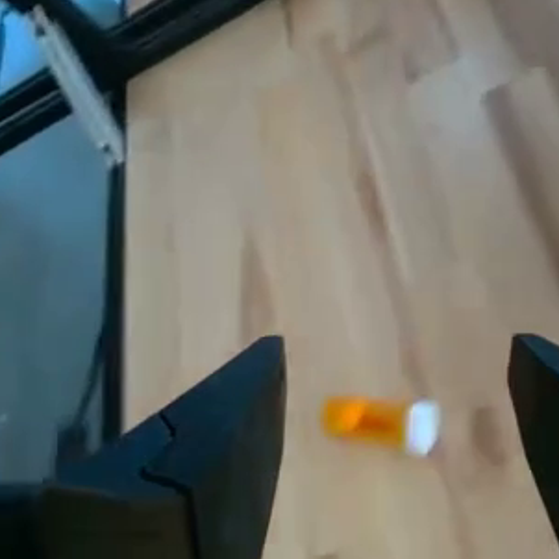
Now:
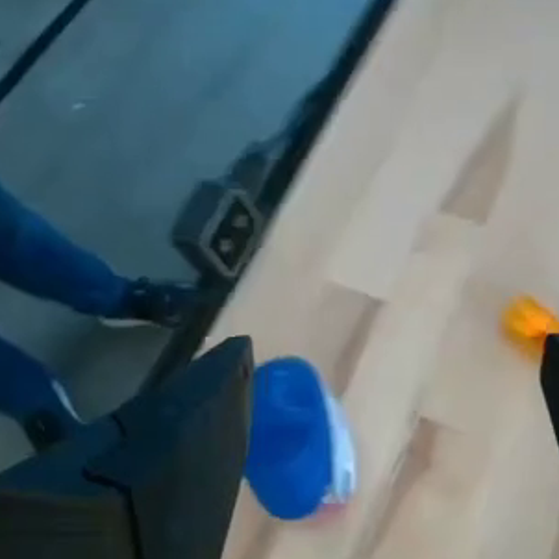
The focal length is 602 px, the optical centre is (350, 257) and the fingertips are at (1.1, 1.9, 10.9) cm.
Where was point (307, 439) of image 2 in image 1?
out of view
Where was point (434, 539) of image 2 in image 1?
out of view
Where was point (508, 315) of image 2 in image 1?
[328, 422]
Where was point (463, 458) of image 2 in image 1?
out of view
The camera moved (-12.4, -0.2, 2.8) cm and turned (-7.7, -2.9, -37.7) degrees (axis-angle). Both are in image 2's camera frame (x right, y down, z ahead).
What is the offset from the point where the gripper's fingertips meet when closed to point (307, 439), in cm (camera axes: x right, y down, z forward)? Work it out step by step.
Match in image 1: out of view, so can't triangulate
Estimated depth ≈ 25.3 cm
Right of the camera = (x − centre x) × depth ÷ focal length = (307 − 350) × 25.3 ÷ 602 = -1.8 cm
Down from the camera = (y − centre y) × depth ÷ focal length = (439 − 257) × 25.3 ÷ 602 = 7.6 cm
From the fingertips = (right, down, depth) − fingertips = (-1.8, 7.6, 25.3) − (1.1, 1.9, 10.9) = (-2.9, 5.7, 14.4) cm
Would closing now pinch that exact spot? no
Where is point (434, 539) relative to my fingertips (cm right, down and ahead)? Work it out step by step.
Match in image 1: out of view, so can't triangulate
Estimated depth ≈ 29.2 cm
Right of the camera = (x − centre x) × depth ÷ focal length = (434 − 350) × 29.2 ÷ 602 = 4.1 cm
Down from the camera = (y − centre y) × depth ÷ focal length = (539 − 257) × 29.2 ÷ 602 = 13.7 cm
From the fingertips = (right, down, depth) − fingertips = (4.1, 13.7, 29.2) − (1.1, 1.9, 10.9) = (3.0, 11.8, 18.3) cm
Would closing now pinch that exact spot? no
